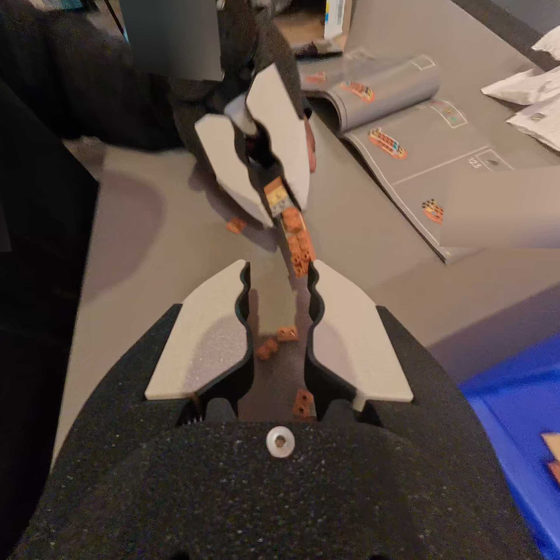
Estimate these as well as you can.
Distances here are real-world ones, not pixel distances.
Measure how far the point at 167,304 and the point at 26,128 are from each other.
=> 20.9 centimetres or so.
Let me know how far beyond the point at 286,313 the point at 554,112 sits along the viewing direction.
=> It's 4.6 centimetres farther away.
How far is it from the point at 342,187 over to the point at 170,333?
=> I get 23.0 centimetres.
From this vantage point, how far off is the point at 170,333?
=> About 8.0 centimetres from the camera.
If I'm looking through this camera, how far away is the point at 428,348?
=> 17.7 centimetres or so.
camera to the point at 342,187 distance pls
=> Somewhere near 24.9 centimetres.
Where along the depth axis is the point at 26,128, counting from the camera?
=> Depth: 21.7 centimetres.
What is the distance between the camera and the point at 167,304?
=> The camera is 21.3 centimetres from the point at 167,304.
